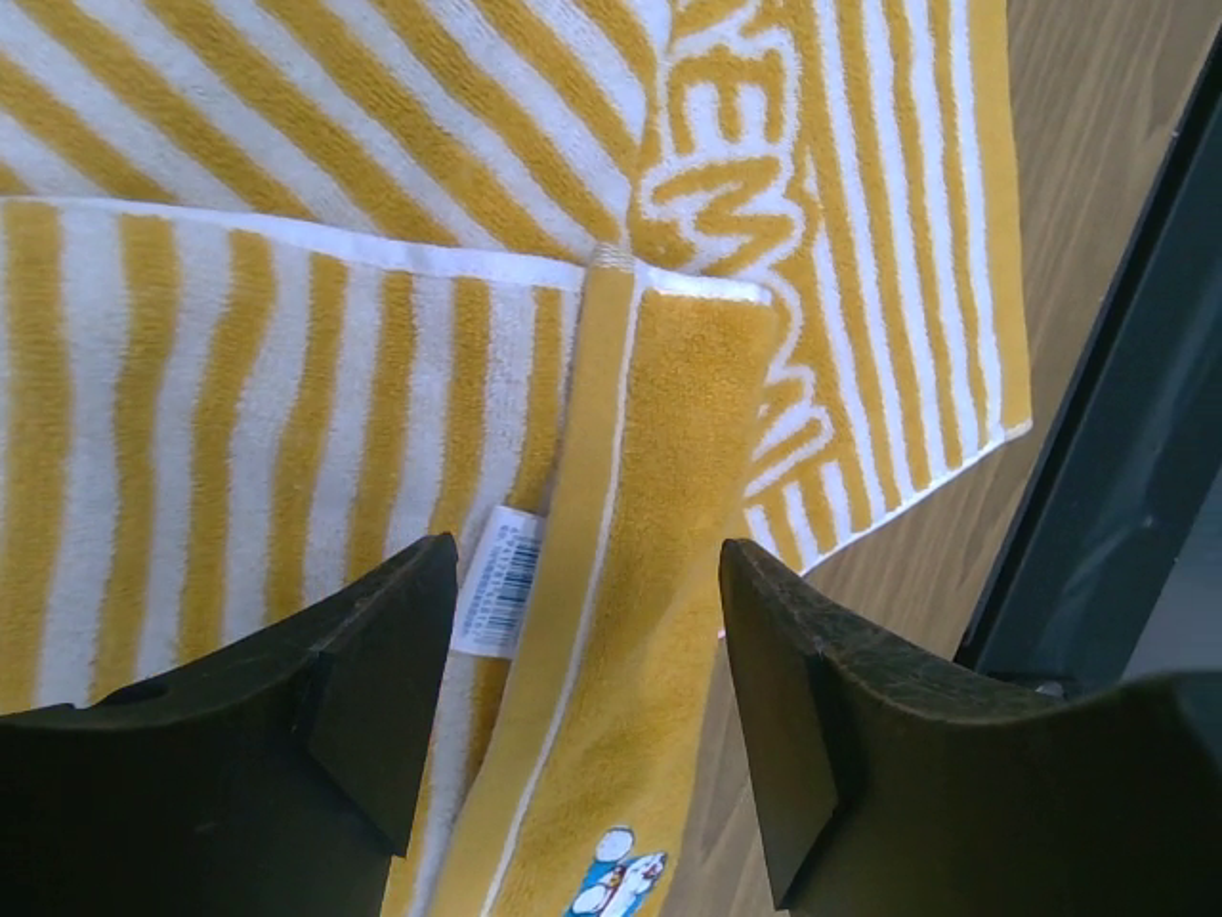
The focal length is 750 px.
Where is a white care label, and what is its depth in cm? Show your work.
Location: (493, 593)
Edge pixels: (479, 654), (515, 511)
Apparent span = √((515 − 479)² + (654 − 511)²) = 147 px
Physical span ≈ 3.5 cm
Depth = focal length × physical span ÷ apparent span = 750 × 3.5 ÷ 147 = 17.9 cm
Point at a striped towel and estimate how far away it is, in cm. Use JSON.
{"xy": [260, 392], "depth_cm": 15.4}
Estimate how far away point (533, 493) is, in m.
0.169
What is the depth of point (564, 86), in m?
0.162
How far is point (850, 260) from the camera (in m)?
0.231
